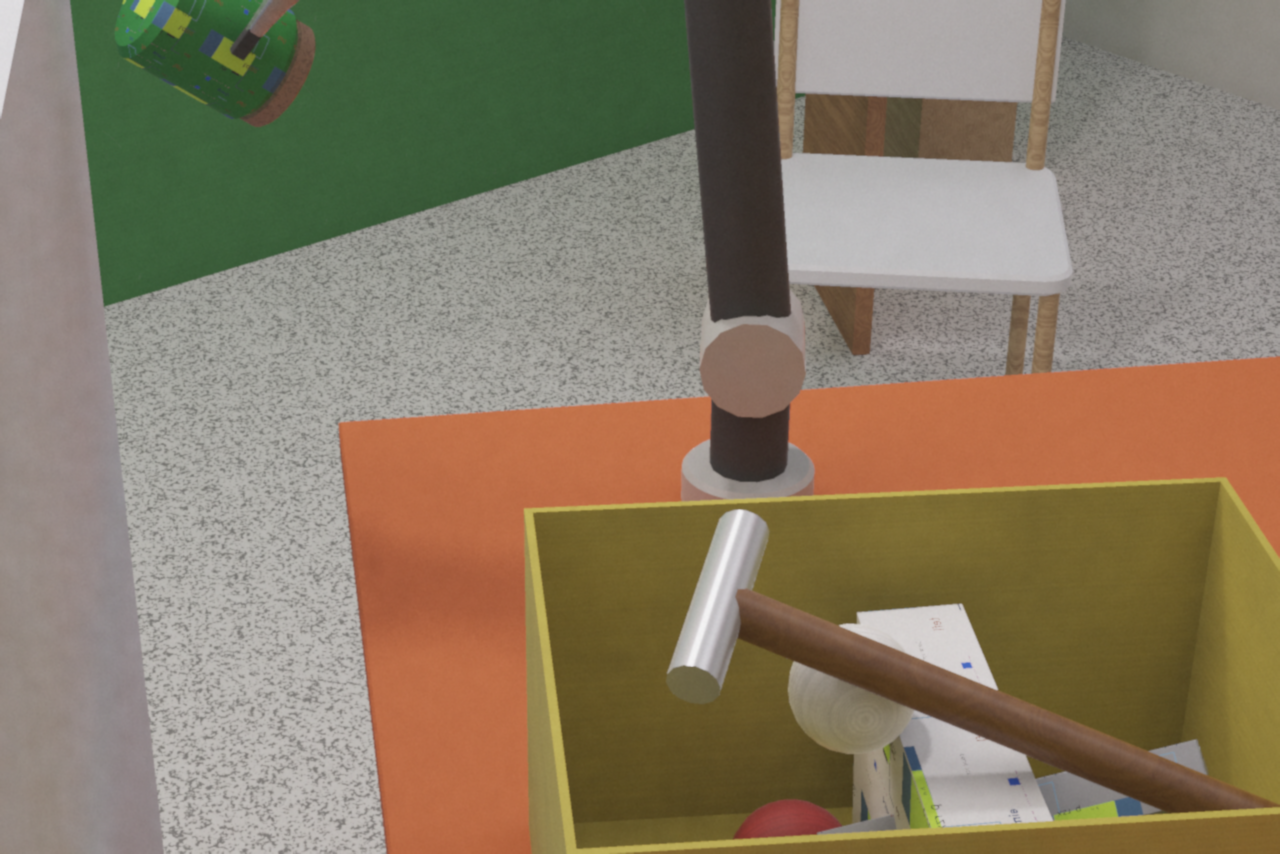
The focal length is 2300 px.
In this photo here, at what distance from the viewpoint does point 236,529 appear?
341.3 cm

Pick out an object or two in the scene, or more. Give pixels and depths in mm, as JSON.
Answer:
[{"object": "jar", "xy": [207, 59], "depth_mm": 1518}]

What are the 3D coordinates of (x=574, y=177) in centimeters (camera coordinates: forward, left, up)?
(461.9, 13.1, 50.0)

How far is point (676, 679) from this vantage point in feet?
3.625

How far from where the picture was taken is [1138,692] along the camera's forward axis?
4.505 feet

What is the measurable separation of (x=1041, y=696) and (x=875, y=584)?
135 mm

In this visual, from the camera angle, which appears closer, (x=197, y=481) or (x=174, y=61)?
(x=174, y=61)

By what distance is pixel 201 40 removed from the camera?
1.510 metres

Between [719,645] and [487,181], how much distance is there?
3.497m

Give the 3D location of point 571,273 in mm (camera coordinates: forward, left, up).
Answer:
(4218, 125, 281)

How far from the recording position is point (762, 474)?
1670 millimetres

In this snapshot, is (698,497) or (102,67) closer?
(698,497)

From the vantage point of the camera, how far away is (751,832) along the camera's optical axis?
127.3 cm

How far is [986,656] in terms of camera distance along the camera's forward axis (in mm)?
1349

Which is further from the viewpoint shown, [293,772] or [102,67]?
[102,67]

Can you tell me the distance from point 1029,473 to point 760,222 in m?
0.331

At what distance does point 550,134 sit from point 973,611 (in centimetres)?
336.2

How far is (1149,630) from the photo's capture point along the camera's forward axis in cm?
135.2
